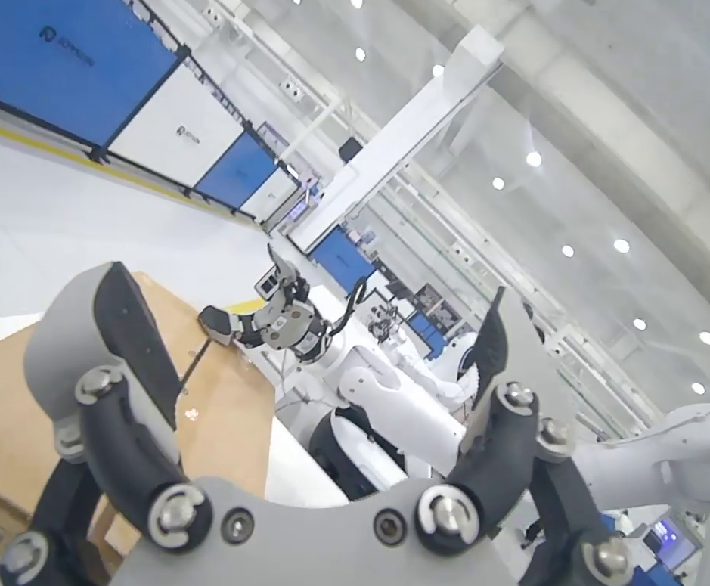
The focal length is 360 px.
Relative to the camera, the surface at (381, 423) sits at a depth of 51.5 cm.
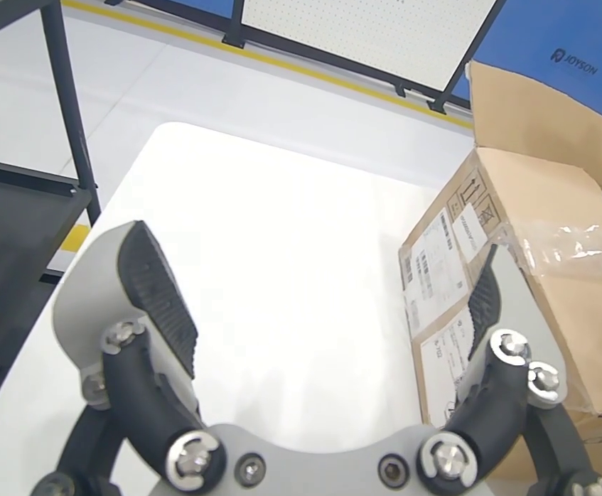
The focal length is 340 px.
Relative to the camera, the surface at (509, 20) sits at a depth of 194.5 cm.
